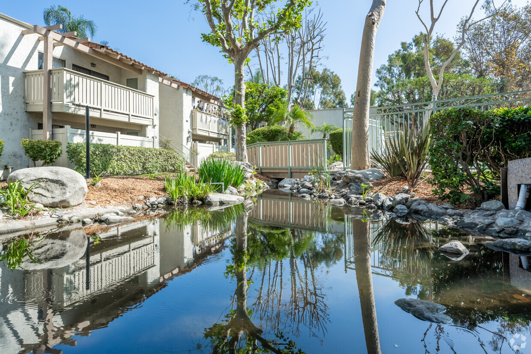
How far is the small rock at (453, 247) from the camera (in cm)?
375.2
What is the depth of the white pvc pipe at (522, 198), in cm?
485.9
